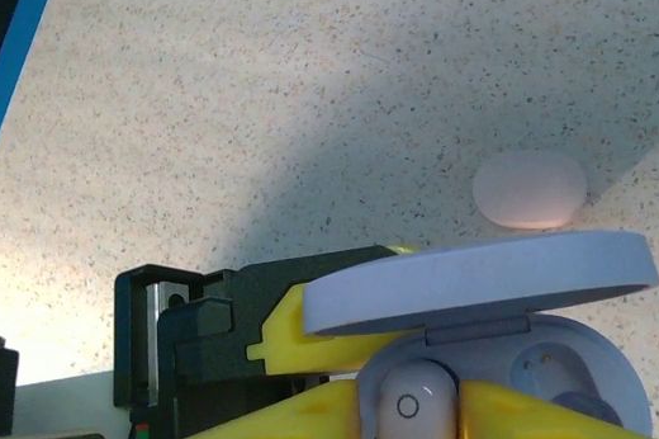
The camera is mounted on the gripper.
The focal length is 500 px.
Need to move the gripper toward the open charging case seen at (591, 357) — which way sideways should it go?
right
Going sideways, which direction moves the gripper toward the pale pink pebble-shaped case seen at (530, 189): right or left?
right
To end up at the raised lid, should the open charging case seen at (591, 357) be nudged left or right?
left
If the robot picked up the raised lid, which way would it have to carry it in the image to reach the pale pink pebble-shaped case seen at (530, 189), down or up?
up
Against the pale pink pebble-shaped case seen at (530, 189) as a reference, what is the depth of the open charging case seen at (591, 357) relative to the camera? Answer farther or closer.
closer
